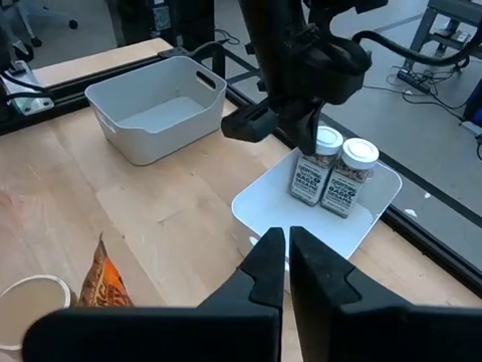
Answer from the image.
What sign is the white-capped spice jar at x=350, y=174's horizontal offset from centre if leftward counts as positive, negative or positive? negative
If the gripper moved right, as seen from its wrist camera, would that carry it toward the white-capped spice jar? yes
